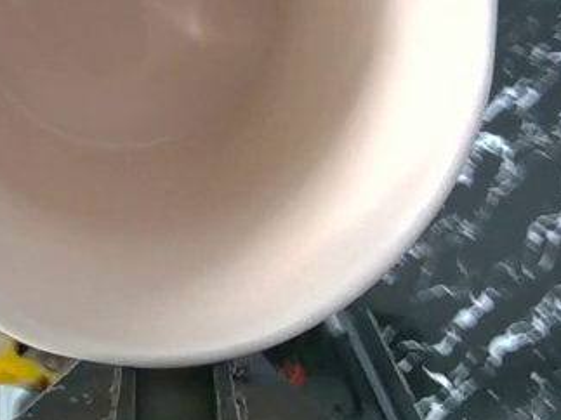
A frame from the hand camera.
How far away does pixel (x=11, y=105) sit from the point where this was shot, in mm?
Approx. 135 mm.

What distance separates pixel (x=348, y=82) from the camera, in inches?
Approx. 4.9 in.

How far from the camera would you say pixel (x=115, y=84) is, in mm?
Approx. 146 mm.

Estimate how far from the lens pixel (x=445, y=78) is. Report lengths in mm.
Approx. 104 mm.

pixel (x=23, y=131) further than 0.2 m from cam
Nope.

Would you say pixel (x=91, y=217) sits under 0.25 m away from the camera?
Yep.

